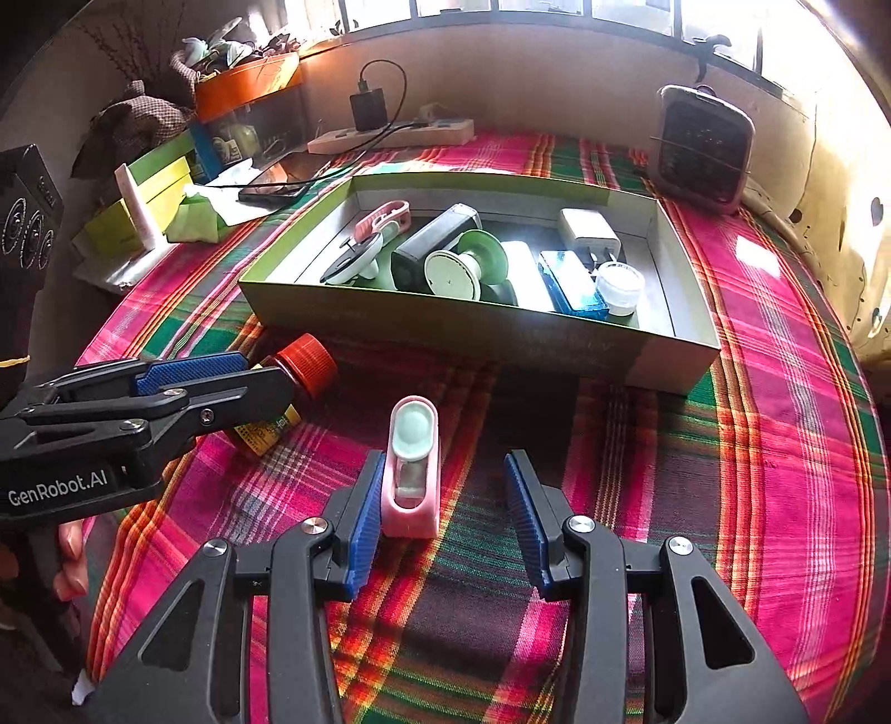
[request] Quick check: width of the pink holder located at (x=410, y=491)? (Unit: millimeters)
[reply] 18 mm
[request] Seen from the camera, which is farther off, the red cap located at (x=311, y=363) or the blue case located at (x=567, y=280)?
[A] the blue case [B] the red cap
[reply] [A] the blue case
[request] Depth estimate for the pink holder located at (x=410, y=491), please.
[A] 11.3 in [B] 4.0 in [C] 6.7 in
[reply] [B] 4.0 in
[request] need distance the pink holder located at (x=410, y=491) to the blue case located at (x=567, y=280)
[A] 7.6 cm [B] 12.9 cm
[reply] [B] 12.9 cm
